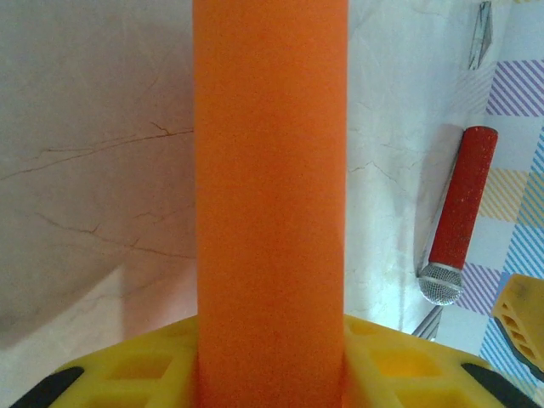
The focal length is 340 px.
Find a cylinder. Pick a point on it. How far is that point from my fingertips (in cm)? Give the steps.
Where the fingertips would meet: at (270, 331), depth ≈ 9.3 cm
Cylinder: at (270, 57), depth ≈ 5.1 cm
Ahead = object depth - fingertip depth = 5.1 - 9.3 = -4.2 cm
Right of the fingertips ≈ 0.0 cm
Down from the fingertips ≈ -5.8 cm
Total distance = sqrt(ahead^2 + right^2 + down^2) = sqrt((-4.2)^2 + 0.0^2 + (-5.8)^2) = 7.2 cm
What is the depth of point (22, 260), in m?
0.09
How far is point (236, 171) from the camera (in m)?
0.05
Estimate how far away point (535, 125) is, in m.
0.54
